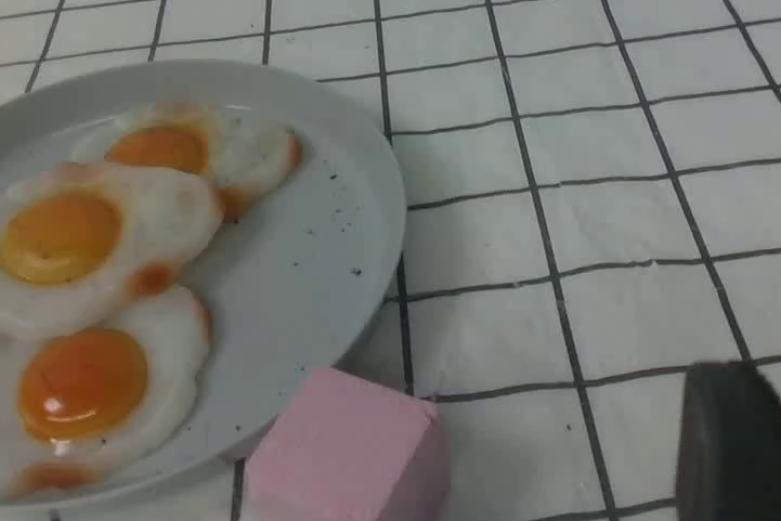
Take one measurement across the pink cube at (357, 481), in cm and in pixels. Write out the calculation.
Actual span ≈ 5.0 cm
Opposite edges: (258, 447), (438, 509)
Span in pixels = √((438 − 258)² + (509 − 447)²) = 190 px
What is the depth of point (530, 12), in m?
0.416
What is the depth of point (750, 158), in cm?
34.1
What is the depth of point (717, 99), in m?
0.365
